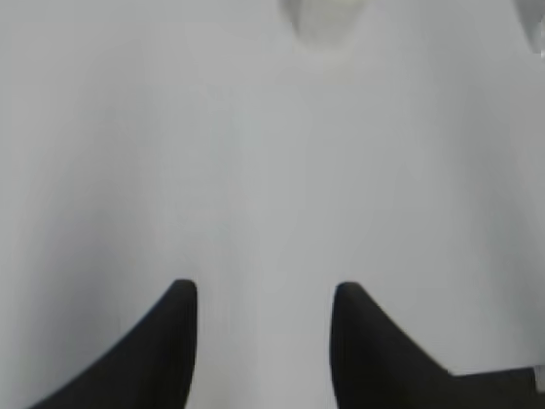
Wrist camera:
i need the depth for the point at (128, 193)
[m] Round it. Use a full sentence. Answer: The estimated depth of the point at (128, 193) from the camera is 0.39 metres.
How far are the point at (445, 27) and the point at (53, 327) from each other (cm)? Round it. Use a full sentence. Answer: The Euclidean distance from the point at (445, 27) to the point at (53, 327) measures 46 centimetres.
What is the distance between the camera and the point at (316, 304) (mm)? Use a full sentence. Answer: The point at (316, 304) lies at roughly 376 millimetres from the camera.
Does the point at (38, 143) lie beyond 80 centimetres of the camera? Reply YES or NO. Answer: NO
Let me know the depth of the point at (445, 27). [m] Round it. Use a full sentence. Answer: Along the camera's viewing axis, the point at (445, 27) is 0.50 metres out.
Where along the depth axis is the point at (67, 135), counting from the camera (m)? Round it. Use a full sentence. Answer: The point at (67, 135) appears at a camera distance of 0.40 metres.
